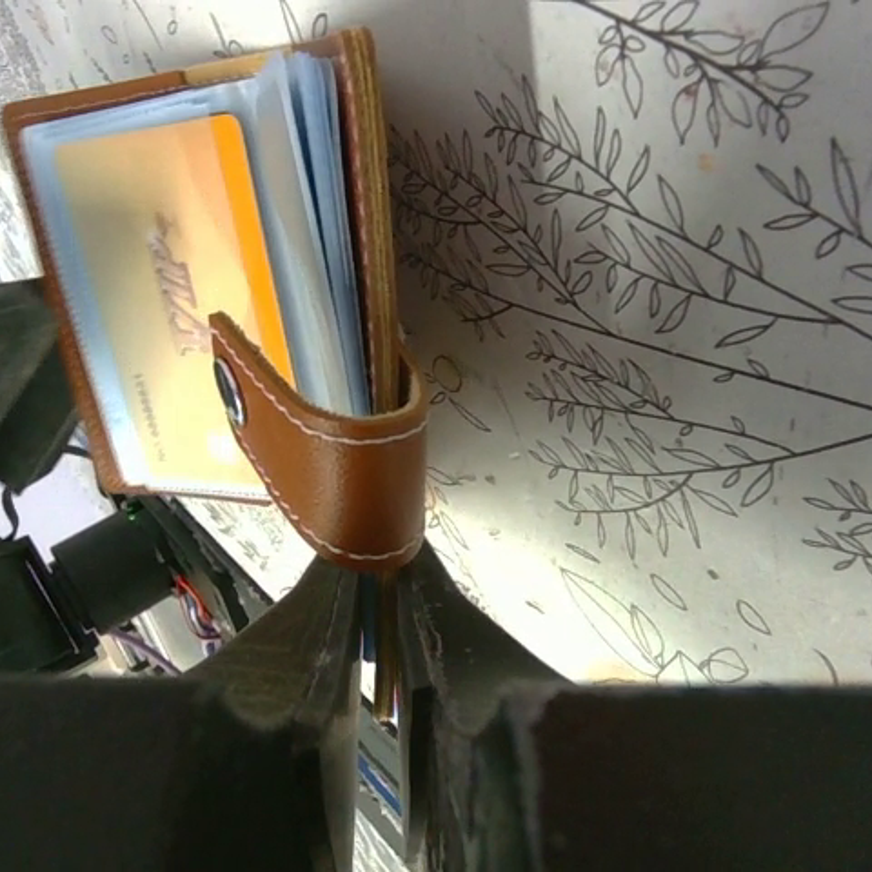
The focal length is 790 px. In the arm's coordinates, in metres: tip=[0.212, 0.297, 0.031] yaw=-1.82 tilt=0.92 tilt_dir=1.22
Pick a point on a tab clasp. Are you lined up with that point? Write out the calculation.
Tab clasp: at (324, 465)
Spot straight below the gripper: (486, 476)
Offset right in the picture ≈ 0.009 m (as if seen from straight overhead; perspective puts the point's pixel left of the landing spot)
Offset up in the picture ≈ 0.038 m
Picture right, in the arm's axes = (cos(yaw), sin(yaw)) = (cos(-1.82), sin(-1.82)) = (-0.247, -0.969)
Picture up, in the arm's axes = (-sin(yaw), cos(yaw)) = (0.969, -0.247)
Move = offset right · picture right + offset up · picture up = 0.009 · (-0.247, -0.969) + 0.038 · (0.969, -0.247) = (0.035, -0.018) m
Target = tip + move = (0.212, 0.297) + (0.035, -0.018) = (0.247, 0.279) m
Distance to move = √(0.035² + (-0.018)²) = 0.039 m
Lined up (within 0.02 m)? 0.039 ≥ 0.02, so no
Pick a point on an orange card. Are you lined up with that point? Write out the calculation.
Orange card: at (180, 300)
Spot straight below the gripper: (486, 476)
Offset right in the picture ≈ -0.075 m
Offset up in the picture ≈ 0.014 m
Picture right, in the arm's axes = (cos(yaw), sin(yaw)) = (cos(-1.82), sin(-1.82)) = (-0.247, -0.969)
Picture up, in the arm's axes = (-sin(yaw), cos(yaw)) = (0.969, -0.247)
Move = offset right · picture right + offset up · picture up = -0.075 · (-0.247, -0.969) + 0.014 · (0.969, -0.247) = (0.032, 0.069) m
Target = tip + move = (0.212, 0.297) + (0.032, 0.069) = (0.244, 0.366) m
Distance to move = √(0.032² + 0.069²) = 0.076 m
Lined up (within 0.02 m)? 0.076 ≥ 0.02, so no
